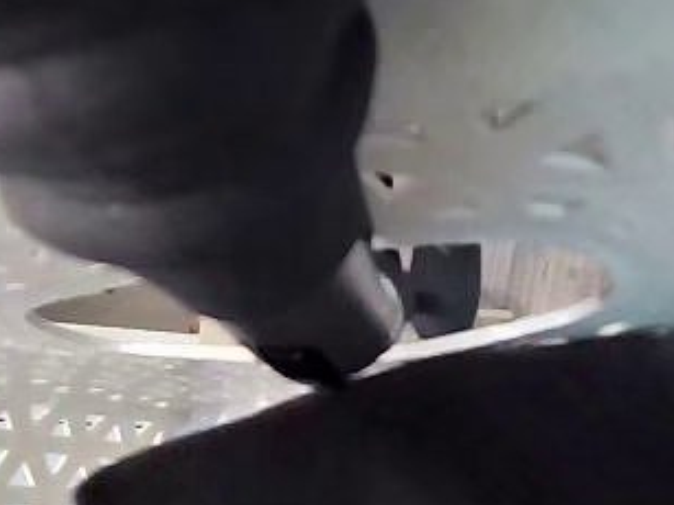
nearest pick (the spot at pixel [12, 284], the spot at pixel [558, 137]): the spot at pixel [558, 137]
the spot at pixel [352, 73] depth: 0.064 m
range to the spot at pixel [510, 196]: 0.091 m
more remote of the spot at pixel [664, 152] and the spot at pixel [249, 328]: the spot at pixel [249, 328]
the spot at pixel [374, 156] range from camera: 0.085 m
